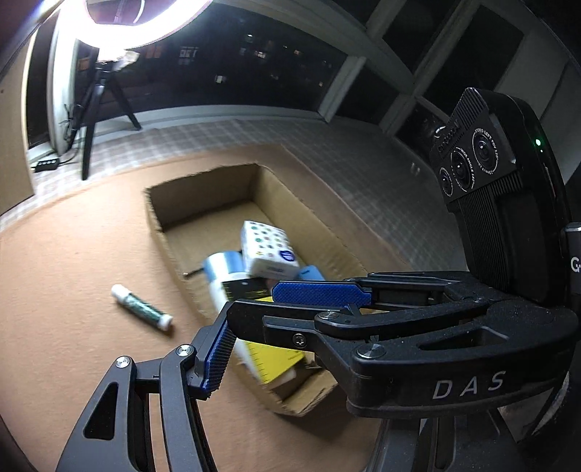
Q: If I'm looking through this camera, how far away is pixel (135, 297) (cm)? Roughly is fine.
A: about 18 cm
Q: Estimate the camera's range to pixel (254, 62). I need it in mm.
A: about 449 mm
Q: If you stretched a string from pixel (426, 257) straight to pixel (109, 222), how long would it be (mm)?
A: about 623 mm
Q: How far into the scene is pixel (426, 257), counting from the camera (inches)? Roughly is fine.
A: about 19 in
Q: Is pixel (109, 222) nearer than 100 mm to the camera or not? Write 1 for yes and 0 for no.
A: 0
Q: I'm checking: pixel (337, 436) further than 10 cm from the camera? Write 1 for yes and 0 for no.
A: 1
